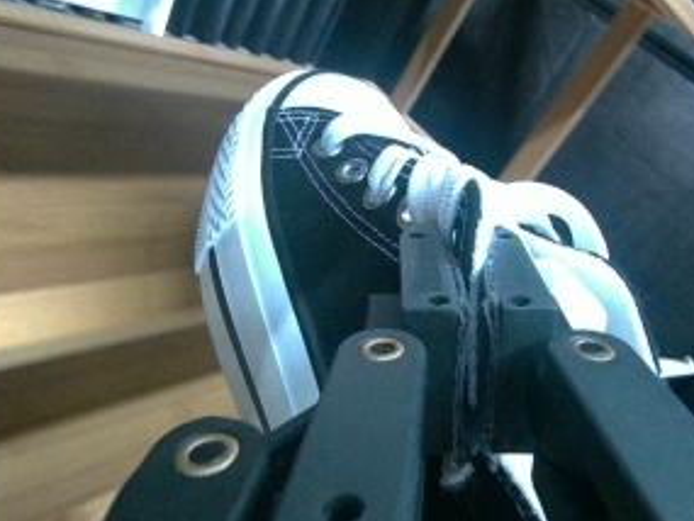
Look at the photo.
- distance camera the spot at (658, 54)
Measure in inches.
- 41.4in.
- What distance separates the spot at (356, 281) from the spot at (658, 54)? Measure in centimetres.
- Somewhere around 122.4cm.
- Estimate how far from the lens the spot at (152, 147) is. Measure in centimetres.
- Its depth is about 26.8cm.
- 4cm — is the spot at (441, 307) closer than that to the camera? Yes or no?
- No
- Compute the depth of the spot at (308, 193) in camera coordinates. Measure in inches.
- Maybe 6.0in.
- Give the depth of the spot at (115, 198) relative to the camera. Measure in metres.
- About 0.228m from the camera.
